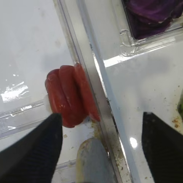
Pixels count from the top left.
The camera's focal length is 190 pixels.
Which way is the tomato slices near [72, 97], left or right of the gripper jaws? left
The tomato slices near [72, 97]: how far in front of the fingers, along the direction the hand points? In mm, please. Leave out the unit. 108
